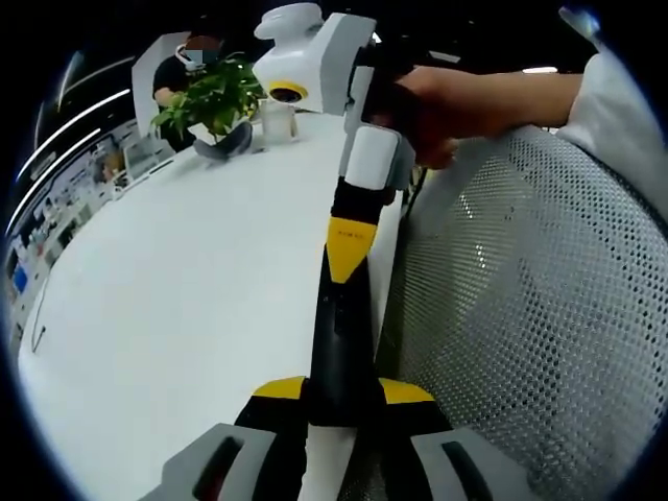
From where this photo was taken, how far away is the potted plant located at <214, 99>?

Roughly 15.1 in.

Along the viewing direction, how far away is the spot at pixel <333, 364>?

Roughly 4.5 in.

How far would I have to move to get from the potted plant located at <214, 99> to the white bench located at <188, 282> in a straight line?

Roughly 21.1 in.

What's the depth of the spot at pixel <209, 265> in this frame?

Roughly 8.0 in.

